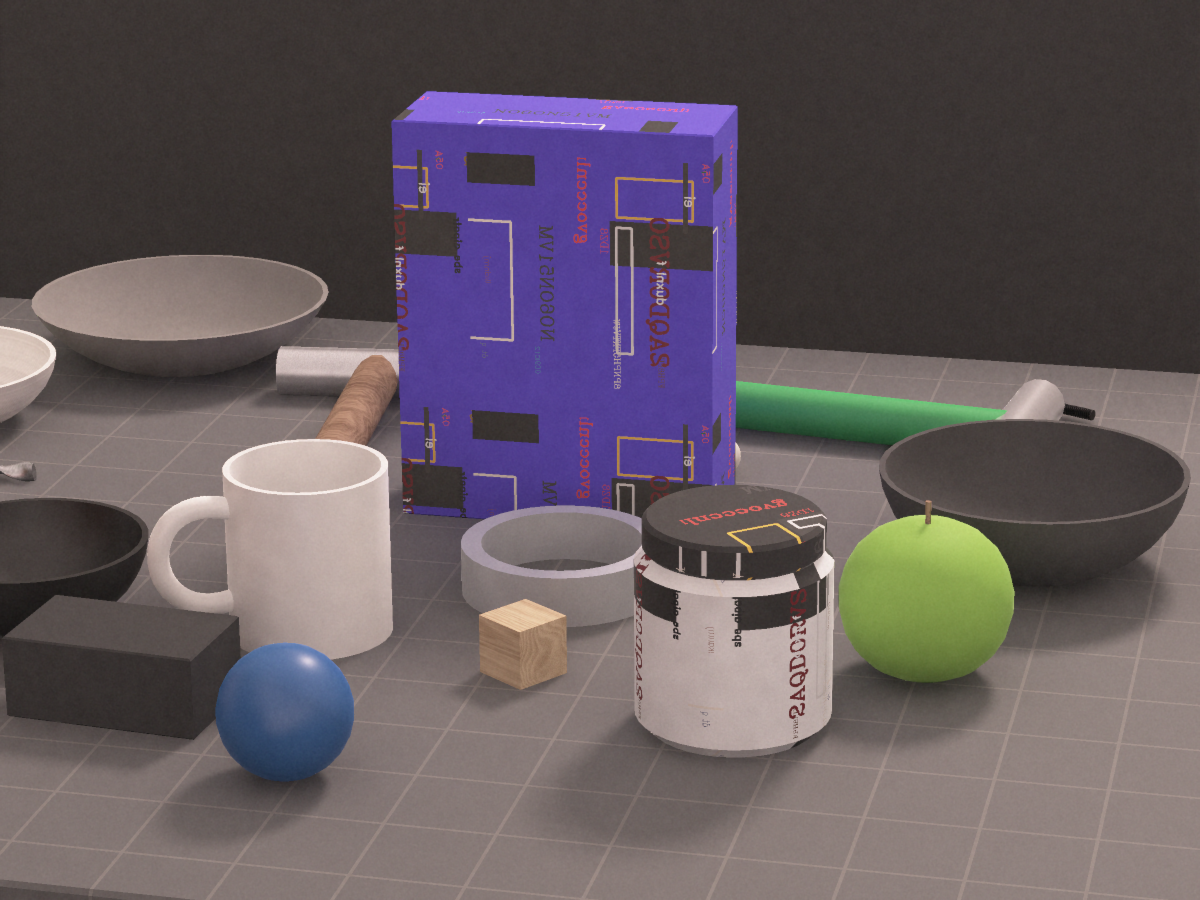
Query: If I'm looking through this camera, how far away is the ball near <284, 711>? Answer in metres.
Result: 1.35 meters.
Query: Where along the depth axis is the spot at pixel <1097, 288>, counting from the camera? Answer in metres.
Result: 2.13 meters.
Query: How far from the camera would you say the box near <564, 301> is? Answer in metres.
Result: 1.62 meters.
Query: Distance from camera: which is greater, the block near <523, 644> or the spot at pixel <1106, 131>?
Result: The spot at pixel <1106, 131>.
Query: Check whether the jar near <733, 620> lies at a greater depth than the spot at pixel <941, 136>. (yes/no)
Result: No.
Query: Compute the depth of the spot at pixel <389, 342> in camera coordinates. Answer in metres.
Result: 1.94 meters.
